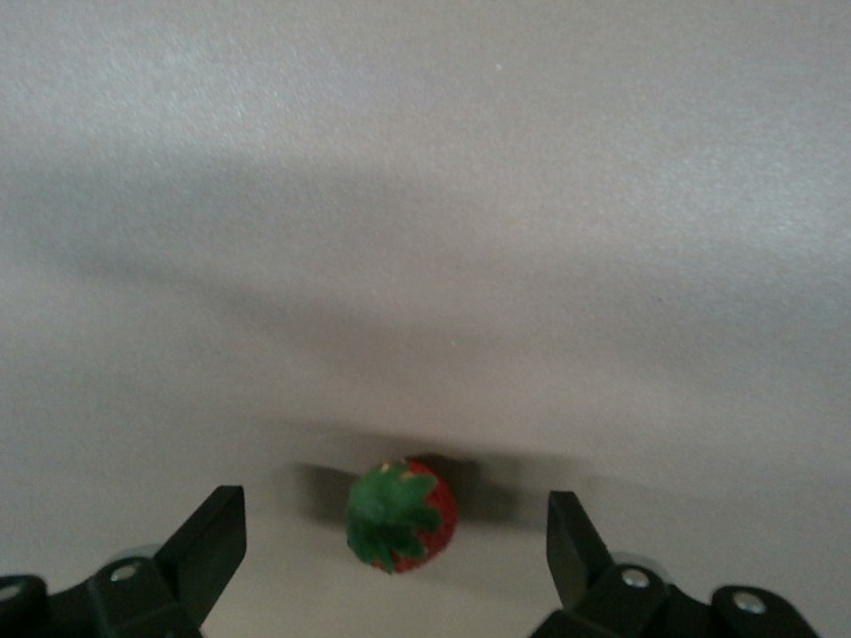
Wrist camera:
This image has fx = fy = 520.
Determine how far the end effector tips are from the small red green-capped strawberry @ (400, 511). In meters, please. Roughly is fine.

0.03 m

